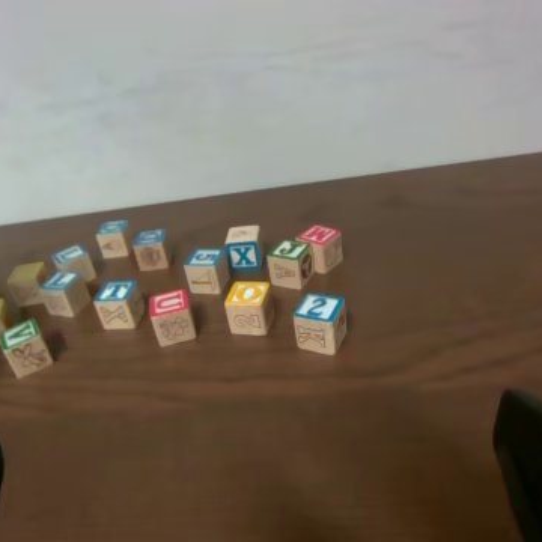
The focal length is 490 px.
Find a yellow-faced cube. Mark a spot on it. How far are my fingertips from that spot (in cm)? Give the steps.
Where the fingertips would meet: at (230, 448), depth ~ 9.5 cm
Yellow-faced cube: at (27, 277), depth ~ 46.6 cm
Ahead = object depth - fingertip depth = 46.6 - 9.5 = 37.1 cm
Right of the fingertips ~ -19.4 cm
Down from the fingertips ~ -2.6 cm
Total distance = sqrt(ahead**2 + right**2 + down**2) = sqrt(37.1**2 + (-19.4)**2 + (-2.6)**2) = 41.9 cm
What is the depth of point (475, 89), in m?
0.54
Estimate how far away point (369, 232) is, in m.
0.48
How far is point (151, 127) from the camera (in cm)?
59.0
